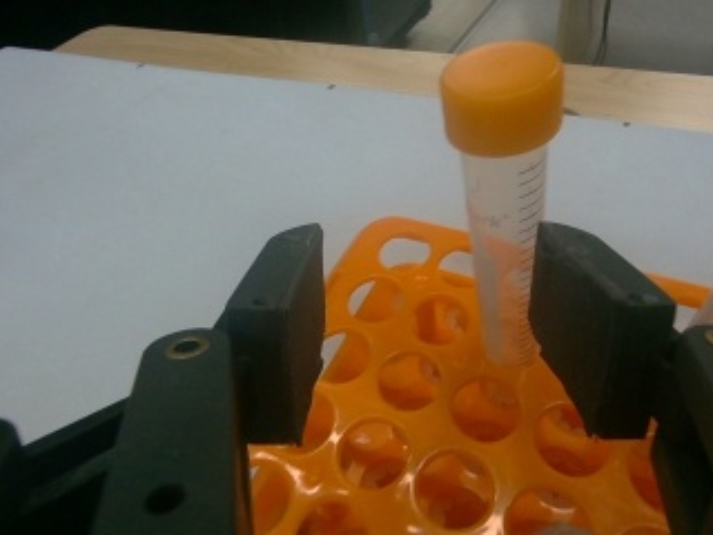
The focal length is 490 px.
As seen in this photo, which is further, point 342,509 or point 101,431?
point 342,509

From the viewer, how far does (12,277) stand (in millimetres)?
277

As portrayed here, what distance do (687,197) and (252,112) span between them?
0.913 feet

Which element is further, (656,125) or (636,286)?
(656,125)

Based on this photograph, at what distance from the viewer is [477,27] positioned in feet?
6.289

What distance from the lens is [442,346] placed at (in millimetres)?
141

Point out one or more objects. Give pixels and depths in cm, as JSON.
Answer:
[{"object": "white table", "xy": [90, 188], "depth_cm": 32.3}, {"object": "orange rack", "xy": [413, 411], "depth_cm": 13.0}, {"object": "orange-capped tube", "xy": [502, 212], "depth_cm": 8.1}]

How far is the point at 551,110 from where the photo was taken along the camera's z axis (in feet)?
0.252

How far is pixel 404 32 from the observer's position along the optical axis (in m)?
1.800

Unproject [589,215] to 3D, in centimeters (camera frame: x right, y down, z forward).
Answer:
(11.4, -2.6, 22.8)

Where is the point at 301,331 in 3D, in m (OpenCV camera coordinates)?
(-0.009, 0.011, 0.085)

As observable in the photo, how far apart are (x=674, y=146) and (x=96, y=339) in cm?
31.0

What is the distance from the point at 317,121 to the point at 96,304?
174mm

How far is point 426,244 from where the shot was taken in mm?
169

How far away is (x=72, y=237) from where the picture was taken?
0.957ft

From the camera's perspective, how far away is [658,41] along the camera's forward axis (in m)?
1.454

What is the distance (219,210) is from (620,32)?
59.52 inches

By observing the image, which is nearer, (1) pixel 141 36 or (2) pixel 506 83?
(2) pixel 506 83
